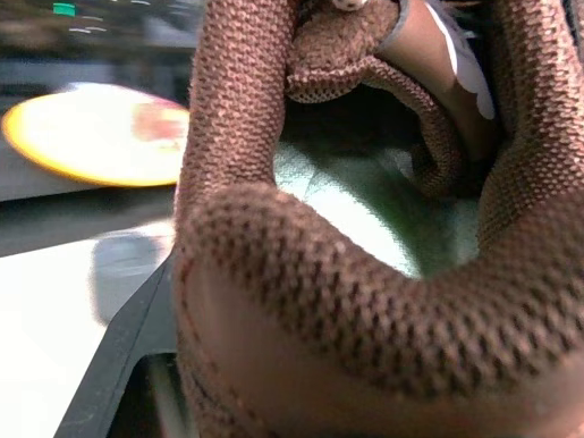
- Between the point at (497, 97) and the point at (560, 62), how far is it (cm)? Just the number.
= 1.1
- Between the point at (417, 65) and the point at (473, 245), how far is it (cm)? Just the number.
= 3.2
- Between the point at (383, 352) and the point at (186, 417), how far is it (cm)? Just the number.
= 3.4
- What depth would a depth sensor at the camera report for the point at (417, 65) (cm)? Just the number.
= 6.7
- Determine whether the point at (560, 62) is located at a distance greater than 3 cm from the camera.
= Yep.
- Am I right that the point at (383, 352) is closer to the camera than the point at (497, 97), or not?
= Yep.
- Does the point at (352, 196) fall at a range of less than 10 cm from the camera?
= Yep.
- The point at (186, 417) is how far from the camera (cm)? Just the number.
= 6.6
